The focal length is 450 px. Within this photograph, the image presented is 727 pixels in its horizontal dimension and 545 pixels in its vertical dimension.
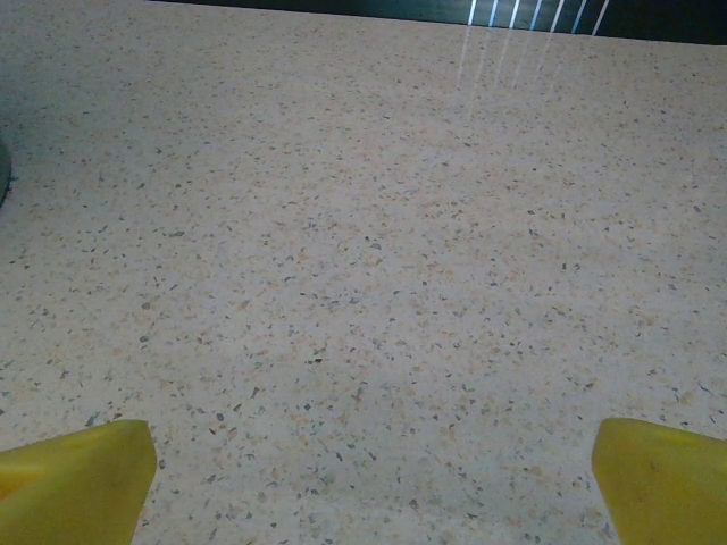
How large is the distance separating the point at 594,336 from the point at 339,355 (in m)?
0.113

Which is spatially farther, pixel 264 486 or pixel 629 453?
pixel 264 486

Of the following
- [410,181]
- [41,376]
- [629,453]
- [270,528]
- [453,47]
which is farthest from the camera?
[453,47]

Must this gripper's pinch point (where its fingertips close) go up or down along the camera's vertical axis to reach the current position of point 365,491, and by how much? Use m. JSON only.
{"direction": "down", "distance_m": 0.040}

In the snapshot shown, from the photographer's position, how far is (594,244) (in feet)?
0.759

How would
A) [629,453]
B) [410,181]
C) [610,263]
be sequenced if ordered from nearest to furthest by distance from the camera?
[629,453]
[610,263]
[410,181]

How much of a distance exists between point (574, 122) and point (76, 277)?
31.4 cm

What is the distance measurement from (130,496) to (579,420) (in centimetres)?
15.6

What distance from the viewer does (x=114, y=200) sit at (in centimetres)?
23.9

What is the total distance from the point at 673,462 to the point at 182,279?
0.194m

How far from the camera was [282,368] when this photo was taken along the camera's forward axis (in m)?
0.181

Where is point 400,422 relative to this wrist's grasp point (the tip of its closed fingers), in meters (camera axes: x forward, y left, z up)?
(0.076, -0.012, -0.021)

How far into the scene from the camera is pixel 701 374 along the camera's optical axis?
0.186 meters

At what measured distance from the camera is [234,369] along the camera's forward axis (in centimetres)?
18.0

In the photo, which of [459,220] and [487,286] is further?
[459,220]

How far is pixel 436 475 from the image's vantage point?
6.20 inches

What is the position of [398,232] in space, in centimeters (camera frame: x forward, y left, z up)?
(23.1, -1.7, 2.3)

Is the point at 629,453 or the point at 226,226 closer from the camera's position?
the point at 629,453

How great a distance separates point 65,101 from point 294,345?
9.92 inches

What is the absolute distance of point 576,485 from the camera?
6.18 inches

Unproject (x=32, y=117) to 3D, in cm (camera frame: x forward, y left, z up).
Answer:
(28.4, 21.5, 10.3)

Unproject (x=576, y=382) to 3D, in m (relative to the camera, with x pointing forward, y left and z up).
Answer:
(0.182, -0.087, -0.043)

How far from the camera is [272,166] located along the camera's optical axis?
262 millimetres

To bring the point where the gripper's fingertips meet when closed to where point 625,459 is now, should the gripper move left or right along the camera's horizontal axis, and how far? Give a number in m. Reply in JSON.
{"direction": "right", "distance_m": 0.048}

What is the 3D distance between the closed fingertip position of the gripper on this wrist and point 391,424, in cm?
7.9

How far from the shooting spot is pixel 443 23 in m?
0.397

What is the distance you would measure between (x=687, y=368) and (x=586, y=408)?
0.174 ft
